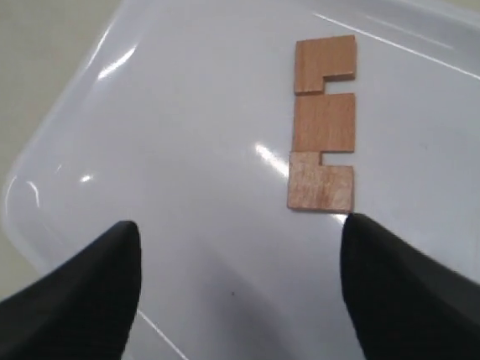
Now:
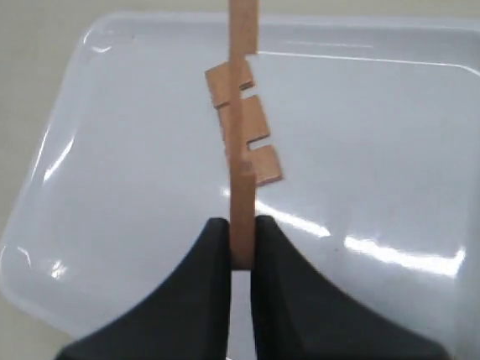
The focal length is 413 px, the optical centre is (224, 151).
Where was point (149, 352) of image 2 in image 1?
on the gripper
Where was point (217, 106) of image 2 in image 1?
[298, 93]
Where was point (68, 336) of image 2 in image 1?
hidden
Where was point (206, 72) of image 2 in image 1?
[299, 43]
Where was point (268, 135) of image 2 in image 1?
[352, 151]
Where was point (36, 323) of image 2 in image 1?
[29, 267]
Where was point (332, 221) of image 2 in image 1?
hidden
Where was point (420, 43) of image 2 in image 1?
out of view
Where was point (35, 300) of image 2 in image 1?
[33, 244]
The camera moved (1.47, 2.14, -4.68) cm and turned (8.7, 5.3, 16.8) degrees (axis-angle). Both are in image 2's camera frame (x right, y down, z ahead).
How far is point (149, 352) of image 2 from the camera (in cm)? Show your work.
In image 1: it moves with the camera, so can't triangulate
Depth by eye ≈ 5.4 cm
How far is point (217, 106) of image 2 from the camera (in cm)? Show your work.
In image 1: (298, 93)
Lens distortion: small
Corrected for the turn = (298, 93) rotated by (-8.7, -5.3, -16.8) degrees = (249, 143)
Shift in y = 143 − 106 = 37 px
Pixels from centre = 143 − 151 = -8 px
Depth = (focal length × move down − pixels from centre × move ahead) ÷ shift = (413 × 2.14 − (-8) × (-4.68)) ÷ 37 = (883.82 − 37.44) ÷ 37 = 846.38 ÷ 37 = 22.9 cm
